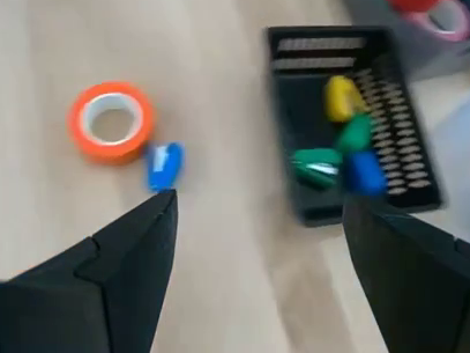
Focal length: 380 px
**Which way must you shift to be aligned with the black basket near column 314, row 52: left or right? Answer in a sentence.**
From the hand's current position, the black basket near column 314, row 52 is to the right.

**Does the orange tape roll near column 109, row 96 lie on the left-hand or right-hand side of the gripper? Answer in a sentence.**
Relative to my fingers, the orange tape roll near column 109, row 96 is on my left.

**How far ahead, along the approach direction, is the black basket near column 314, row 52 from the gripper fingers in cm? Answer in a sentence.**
Along the gripper's pointing direction, the black basket near column 314, row 52 lies ahead of the fingertips by 23 cm.

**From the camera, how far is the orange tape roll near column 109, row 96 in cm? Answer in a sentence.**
Looking through the camera, the orange tape roll near column 109, row 96 is about 29 cm away.

